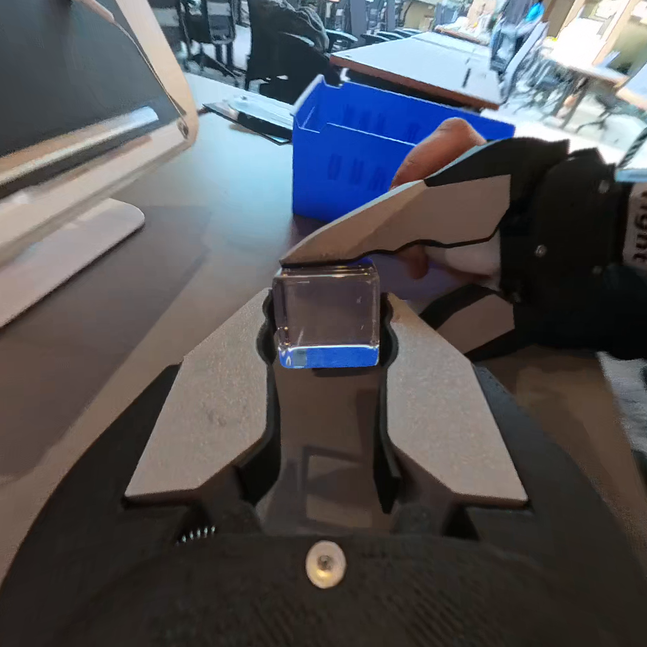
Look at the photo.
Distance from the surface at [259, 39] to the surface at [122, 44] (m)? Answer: Taking depth into account, the surface at [122, 44] and the surface at [259, 39] are 1.93 metres apart.
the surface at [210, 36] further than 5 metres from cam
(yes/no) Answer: no
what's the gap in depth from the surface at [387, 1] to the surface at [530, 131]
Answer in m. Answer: From the viewpoint, the surface at [530, 131] is farther than the surface at [387, 1] by approximately 0.88 metres.
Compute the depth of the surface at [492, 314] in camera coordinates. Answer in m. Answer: In this image, the depth of the surface at [492, 314] is roughly 0.16 metres.
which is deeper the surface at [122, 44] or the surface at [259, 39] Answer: Of the surface at [122, 44] and the surface at [259, 39], the more distant from the viewpoint is the surface at [259, 39].
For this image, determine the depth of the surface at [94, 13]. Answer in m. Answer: The estimated depth of the surface at [94, 13] from the camera is 0.23 metres.
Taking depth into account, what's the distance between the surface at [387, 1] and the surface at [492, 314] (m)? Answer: Between the surface at [387, 1] and the surface at [492, 314], the distance is 4.69 metres.
